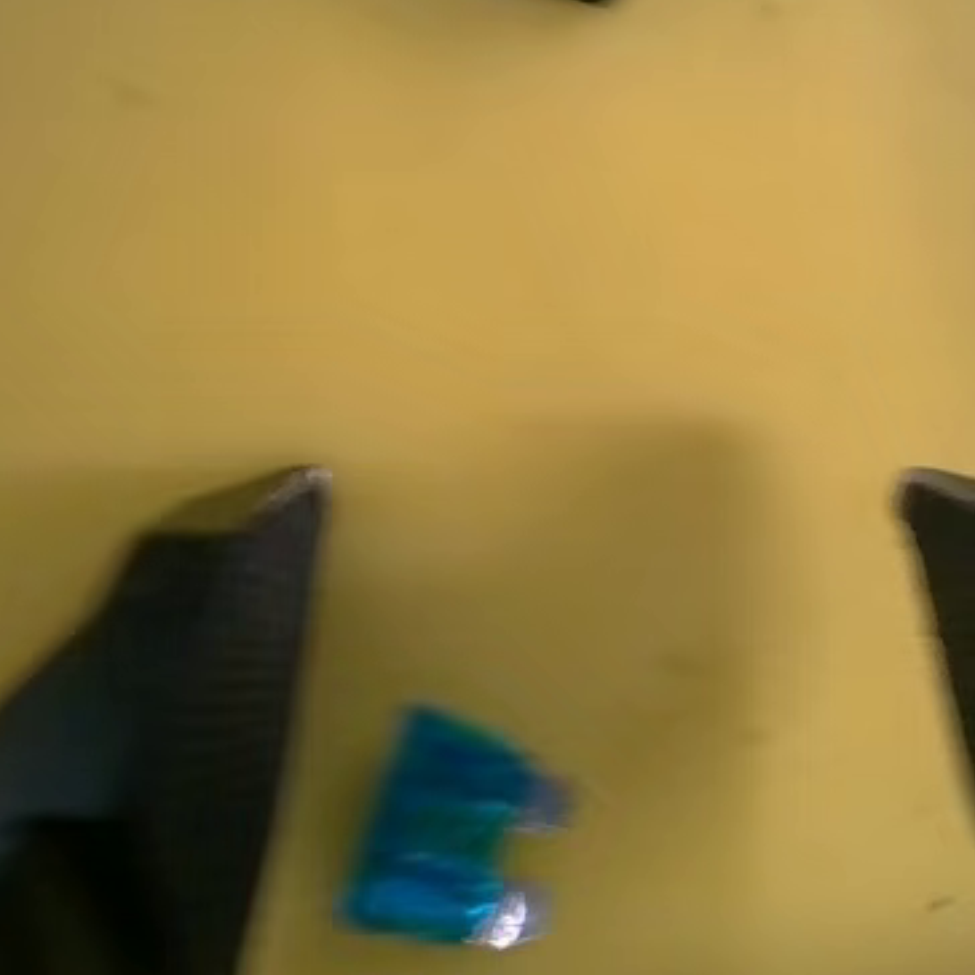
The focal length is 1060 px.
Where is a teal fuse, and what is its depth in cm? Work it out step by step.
Position in the image: (440, 866)
Opposite edges: (431, 942), (492, 734)
Span in pixels = sqrt((492 - 431)^2 + (942 - 734)^2) = 217 px
Real span: about 1.7 cm
Depth = focal length * real span / span in pixels = 1060 * 1.7 / 217 = 8.3 cm
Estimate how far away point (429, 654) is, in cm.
10.1
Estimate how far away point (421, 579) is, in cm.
10.3
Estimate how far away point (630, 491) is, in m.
0.115
